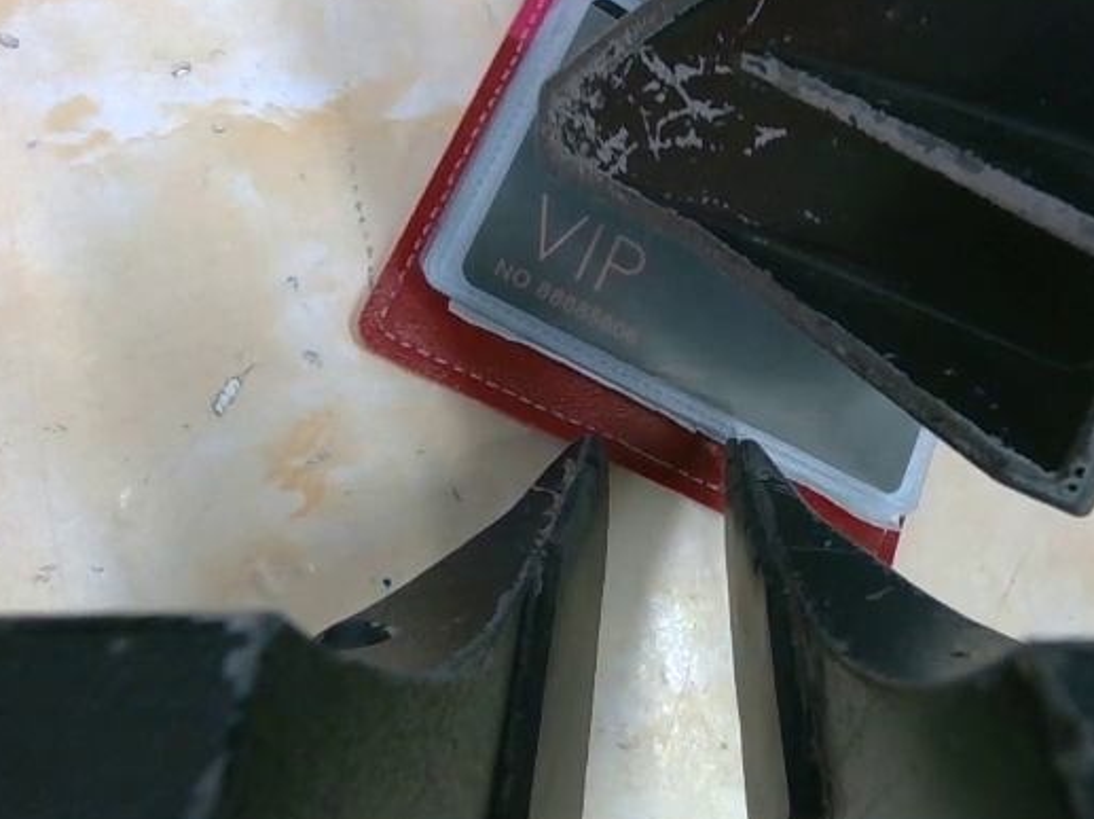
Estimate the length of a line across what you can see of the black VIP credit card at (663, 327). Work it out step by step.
Actual size ≈ 8.6 cm
Edges: (492, 205), (893, 491)
Size in the image = √((893 - 492)² + (491 - 205)²) = 493 px
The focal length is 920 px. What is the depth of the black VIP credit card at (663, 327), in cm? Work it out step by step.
Distance from the camera = focal length × actual size / size in the image = 920 × 8.6 / 493 = 16.0 cm
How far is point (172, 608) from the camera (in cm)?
12.8
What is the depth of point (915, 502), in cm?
16.7
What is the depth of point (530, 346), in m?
0.146
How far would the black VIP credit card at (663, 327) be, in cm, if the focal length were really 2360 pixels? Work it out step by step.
Distance from the camera = focal length × actual size / size in the image = 2360 × 8.6 / 493 = 41.2 cm
